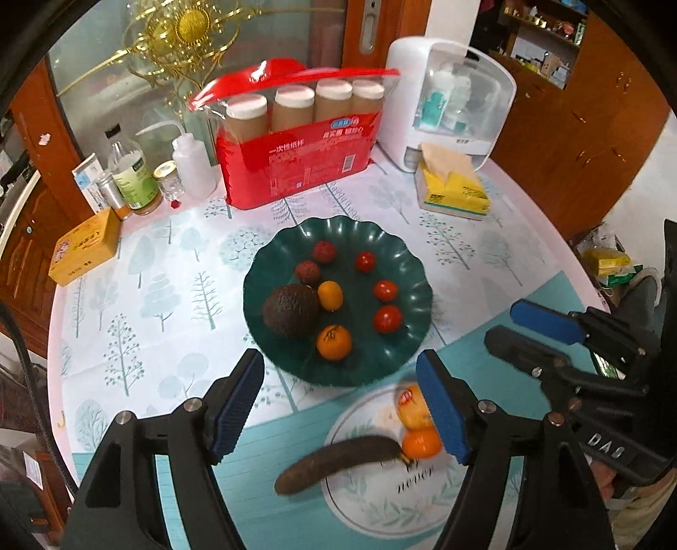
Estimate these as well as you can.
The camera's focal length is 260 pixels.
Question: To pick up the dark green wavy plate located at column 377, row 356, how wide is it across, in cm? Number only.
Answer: 23.8

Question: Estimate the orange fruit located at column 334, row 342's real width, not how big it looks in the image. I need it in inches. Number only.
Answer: 1.6

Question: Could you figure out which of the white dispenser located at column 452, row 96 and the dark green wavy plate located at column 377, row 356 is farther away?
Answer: white dispenser

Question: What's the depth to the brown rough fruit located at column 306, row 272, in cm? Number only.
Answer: 32.2

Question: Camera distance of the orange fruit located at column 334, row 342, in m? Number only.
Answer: 0.277

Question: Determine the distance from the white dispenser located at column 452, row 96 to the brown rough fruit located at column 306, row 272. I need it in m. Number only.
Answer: 0.485

